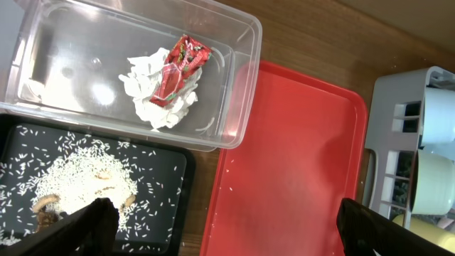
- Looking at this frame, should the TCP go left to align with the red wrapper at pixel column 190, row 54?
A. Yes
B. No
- A
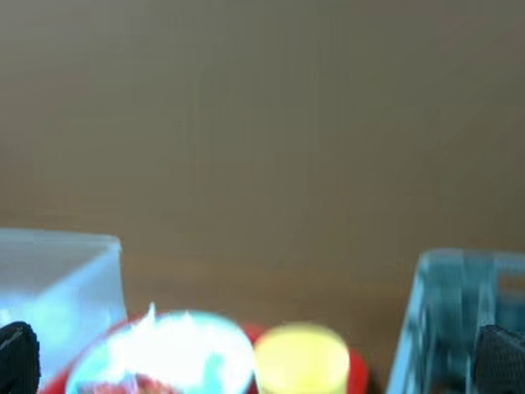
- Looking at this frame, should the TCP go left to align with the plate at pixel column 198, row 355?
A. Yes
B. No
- A
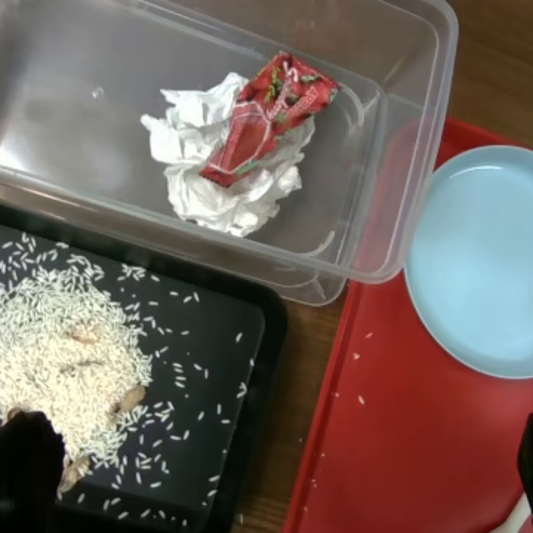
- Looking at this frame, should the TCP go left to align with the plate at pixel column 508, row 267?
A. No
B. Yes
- A
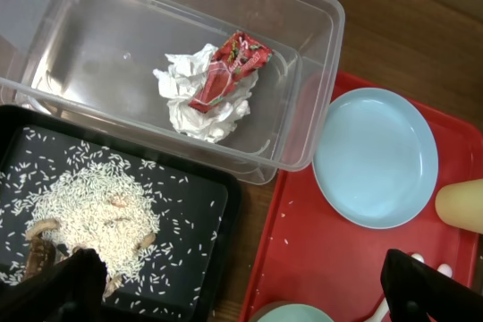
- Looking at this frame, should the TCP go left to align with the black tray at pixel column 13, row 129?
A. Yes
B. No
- A
